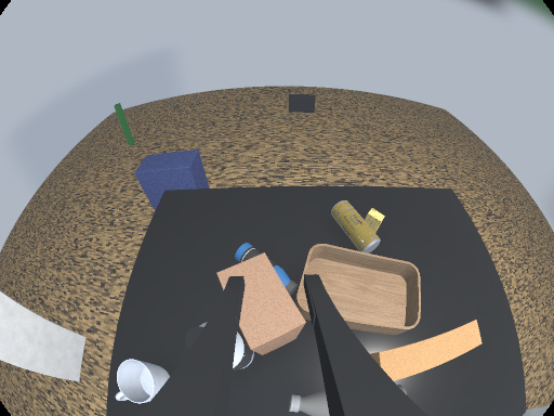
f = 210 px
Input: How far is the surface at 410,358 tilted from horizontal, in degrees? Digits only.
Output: 0
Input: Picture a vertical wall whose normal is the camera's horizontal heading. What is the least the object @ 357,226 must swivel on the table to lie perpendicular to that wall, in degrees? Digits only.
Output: 24
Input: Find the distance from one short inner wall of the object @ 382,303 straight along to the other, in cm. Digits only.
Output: 23
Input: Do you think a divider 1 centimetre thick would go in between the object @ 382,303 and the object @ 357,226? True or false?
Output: True
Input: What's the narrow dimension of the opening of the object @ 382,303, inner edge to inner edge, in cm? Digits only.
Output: 13
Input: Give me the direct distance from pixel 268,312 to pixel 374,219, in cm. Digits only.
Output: 34
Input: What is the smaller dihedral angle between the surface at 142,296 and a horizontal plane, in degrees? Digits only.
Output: 0
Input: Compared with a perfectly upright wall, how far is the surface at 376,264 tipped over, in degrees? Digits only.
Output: 2
